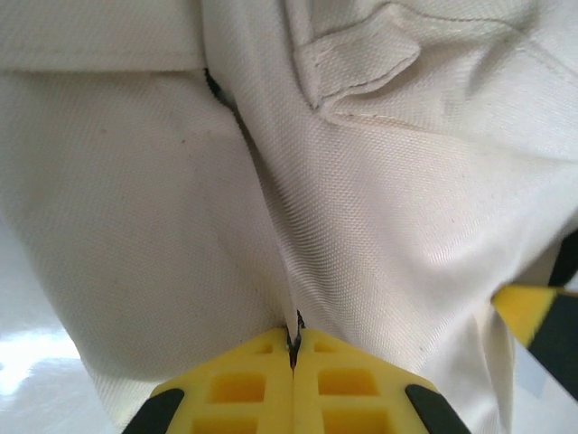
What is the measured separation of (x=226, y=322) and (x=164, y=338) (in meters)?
0.02

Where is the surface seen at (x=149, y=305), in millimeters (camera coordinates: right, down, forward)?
(-37, 24, 94)

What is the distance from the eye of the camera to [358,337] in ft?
0.40

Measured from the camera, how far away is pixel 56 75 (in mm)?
81

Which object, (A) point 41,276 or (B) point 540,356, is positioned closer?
(A) point 41,276

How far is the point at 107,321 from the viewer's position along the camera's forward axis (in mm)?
90

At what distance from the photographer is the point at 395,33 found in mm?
95

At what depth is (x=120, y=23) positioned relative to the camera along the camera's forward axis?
0.08 meters

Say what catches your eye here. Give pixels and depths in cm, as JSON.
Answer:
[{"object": "backpack", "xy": [379, 227], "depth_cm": 11.4}]

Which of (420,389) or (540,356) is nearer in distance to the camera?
(420,389)

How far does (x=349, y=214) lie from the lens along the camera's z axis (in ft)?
0.35

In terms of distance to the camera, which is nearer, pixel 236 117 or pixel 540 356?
pixel 236 117

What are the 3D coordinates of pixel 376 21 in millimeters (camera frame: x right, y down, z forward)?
(23, -51, 93)

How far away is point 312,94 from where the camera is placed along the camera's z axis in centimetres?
9.4

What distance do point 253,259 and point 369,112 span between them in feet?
0.17

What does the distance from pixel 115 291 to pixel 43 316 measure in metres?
0.04

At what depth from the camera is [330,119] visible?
98 millimetres

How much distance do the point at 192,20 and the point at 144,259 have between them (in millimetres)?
61
